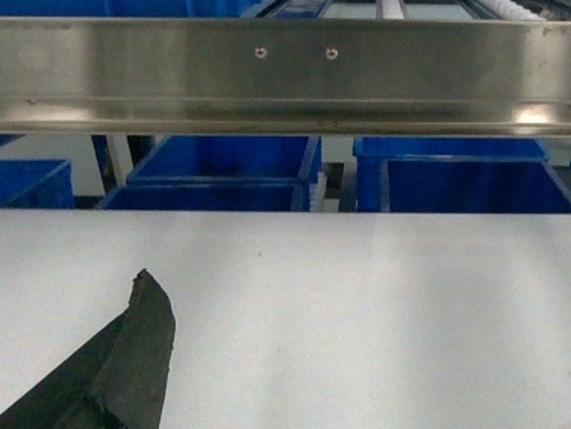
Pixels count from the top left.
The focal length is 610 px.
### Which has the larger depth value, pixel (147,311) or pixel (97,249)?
Pixel (97,249), I'd say.

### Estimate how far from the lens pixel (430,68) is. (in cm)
Approximately 50.2 cm.

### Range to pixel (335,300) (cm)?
Its depth is about 49.2 cm.

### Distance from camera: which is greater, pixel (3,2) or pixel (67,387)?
Pixel (3,2) is further.

